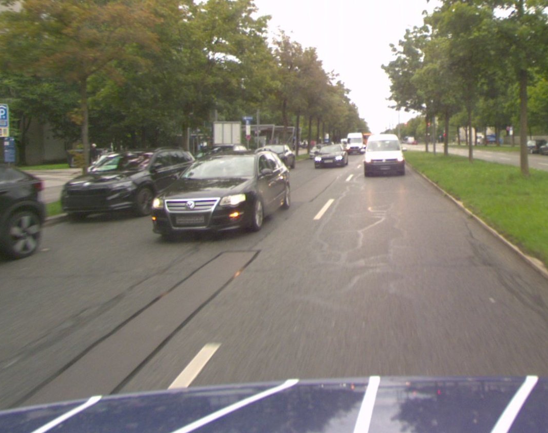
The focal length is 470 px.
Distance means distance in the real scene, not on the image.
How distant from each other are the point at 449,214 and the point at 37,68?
1101 cm

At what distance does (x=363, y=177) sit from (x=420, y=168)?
10.1 ft

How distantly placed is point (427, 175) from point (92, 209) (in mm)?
11918

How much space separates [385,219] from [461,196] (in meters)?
2.62

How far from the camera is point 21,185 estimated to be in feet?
27.2

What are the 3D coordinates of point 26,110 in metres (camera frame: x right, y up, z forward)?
(-20.61, 9.59, 45.37)

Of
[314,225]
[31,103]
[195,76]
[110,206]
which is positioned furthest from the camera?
[31,103]

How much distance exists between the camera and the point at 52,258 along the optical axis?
28.7 ft

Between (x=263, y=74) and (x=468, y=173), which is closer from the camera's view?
(x=468, y=173)

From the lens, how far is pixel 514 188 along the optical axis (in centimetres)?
1158

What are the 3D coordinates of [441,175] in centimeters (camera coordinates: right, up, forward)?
(642, 148, 1671)

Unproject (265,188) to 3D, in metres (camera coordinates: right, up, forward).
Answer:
(-0.06, 0.57, 9.23)

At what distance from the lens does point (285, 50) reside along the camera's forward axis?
3851 centimetres

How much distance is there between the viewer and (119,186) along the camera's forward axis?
11435 mm

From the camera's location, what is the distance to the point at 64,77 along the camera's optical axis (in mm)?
13701

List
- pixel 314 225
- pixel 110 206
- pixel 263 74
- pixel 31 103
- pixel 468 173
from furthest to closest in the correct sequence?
pixel 31 103 > pixel 263 74 > pixel 468 173 > pixel 110 206 > pixel 314 225

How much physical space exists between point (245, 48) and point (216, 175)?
29.6ft

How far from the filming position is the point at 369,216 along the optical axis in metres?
10.00

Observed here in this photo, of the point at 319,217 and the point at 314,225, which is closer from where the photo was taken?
the point at 314,225

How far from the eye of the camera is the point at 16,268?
7976mm

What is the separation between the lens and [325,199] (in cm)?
1349

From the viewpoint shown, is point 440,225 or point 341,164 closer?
point 440,225

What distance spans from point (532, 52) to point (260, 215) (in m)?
8.50
